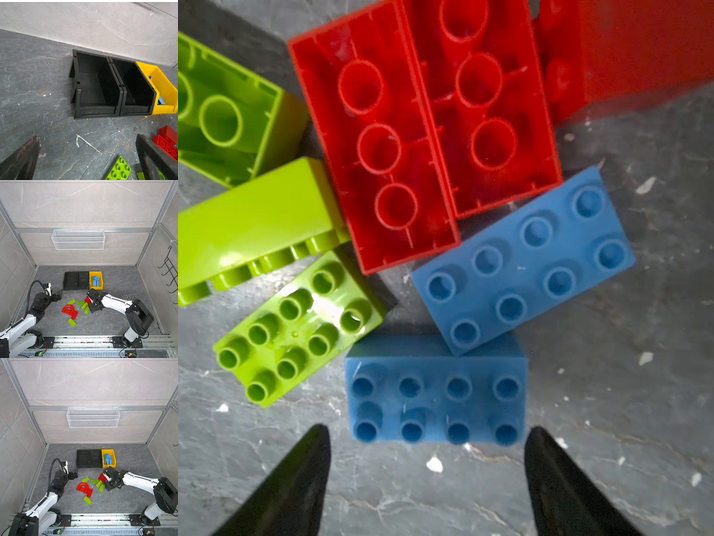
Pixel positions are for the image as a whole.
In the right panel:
How far off is point (486, 375) from the loose blue brick at (434, 390)? Tell me briefly.
About 0.7 inches, straight-line.
Roughly how far is point (401, 92) from point (710, 409) in the actual scene? Tell me briefly.
Straight line: 6.4 inches.
If I'm looking through this camera, how far away is point (491, 484)? Tell me briefly.
5.3 inches from the camera.
